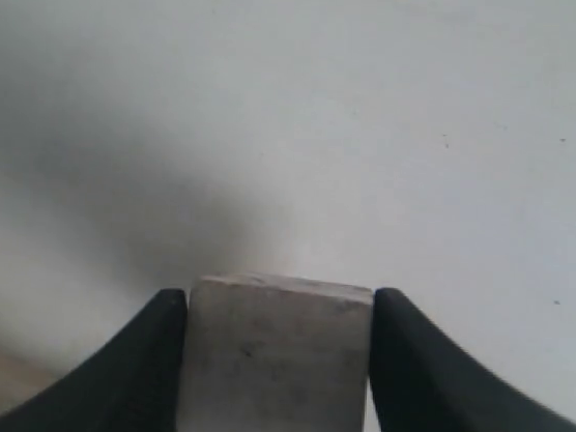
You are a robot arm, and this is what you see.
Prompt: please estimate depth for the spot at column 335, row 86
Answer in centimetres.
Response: 16.5 cm

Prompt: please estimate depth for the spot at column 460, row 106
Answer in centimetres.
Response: 16.3 cm

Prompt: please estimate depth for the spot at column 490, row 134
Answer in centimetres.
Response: 16.4 cm

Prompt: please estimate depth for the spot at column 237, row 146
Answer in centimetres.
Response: 17.0 cm

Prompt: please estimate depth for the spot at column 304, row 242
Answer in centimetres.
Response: 17.3 cm

